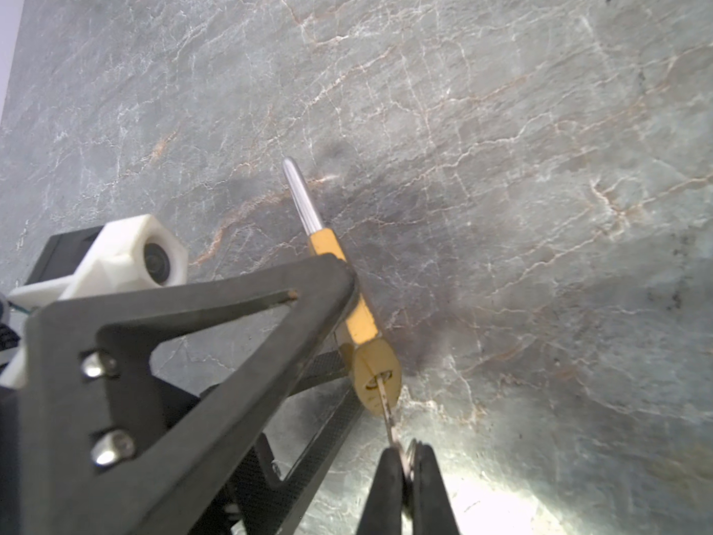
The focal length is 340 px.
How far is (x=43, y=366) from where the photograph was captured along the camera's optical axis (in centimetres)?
8.9

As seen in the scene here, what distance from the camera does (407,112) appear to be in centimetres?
17.3

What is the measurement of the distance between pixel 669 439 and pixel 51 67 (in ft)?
2.150

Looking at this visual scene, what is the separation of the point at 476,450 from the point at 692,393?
0.251ft

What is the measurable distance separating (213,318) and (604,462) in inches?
5.34

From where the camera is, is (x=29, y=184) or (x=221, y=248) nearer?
(x=221, y=248)

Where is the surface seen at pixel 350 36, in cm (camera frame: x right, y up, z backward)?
(-0.2, 12.5, -20.2)

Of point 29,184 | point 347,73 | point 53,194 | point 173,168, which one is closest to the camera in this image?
point 347,73

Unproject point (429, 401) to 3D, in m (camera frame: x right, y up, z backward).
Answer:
(0.033, -0.055, -0.147)

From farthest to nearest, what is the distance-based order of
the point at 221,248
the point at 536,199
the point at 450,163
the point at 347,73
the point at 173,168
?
the point at 173,168 → the point at 221,248 → the point at 347,73 → the point at 450,163 → the point at 536,199

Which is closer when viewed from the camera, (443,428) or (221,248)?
(443,428)

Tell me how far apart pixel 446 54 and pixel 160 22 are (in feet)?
0.960

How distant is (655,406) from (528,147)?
101mm

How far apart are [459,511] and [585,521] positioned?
0.046m

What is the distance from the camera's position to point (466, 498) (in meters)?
0.133

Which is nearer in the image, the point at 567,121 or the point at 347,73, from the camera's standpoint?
the point at 567,121

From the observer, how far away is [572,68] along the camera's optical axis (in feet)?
0.427

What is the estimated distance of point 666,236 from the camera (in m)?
0.105

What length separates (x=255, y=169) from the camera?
234mm

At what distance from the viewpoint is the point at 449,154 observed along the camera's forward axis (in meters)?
0.157

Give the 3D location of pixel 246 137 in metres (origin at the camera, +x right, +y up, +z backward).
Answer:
(-0.071, 0.081, -0.244)

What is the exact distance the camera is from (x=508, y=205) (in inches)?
5.43

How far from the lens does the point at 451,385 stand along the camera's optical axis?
0.142 m
